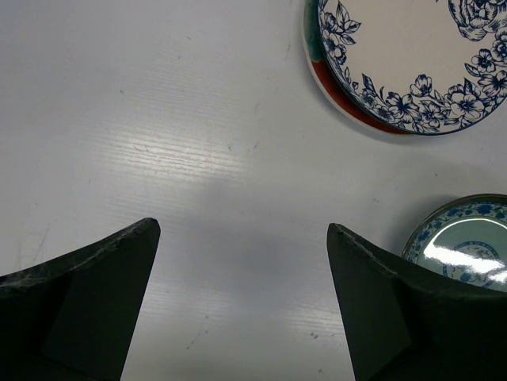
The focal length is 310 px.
how much left or right till im lined up with the floral plate at pixel <412, 55>
In centimetres, please. Number only. Count right as positive.
Answer:
15.9
What distance lies between the red-and-teal plate at pixel <332, 79> and the tips of the gripper? In centimetres, please. Number only.
Answer:
20.6
How far in front of the end effector tip, along its axis, is the floral plate at pixel <412, 55>? In centimetres, please. Number only.
Answer:
21.4
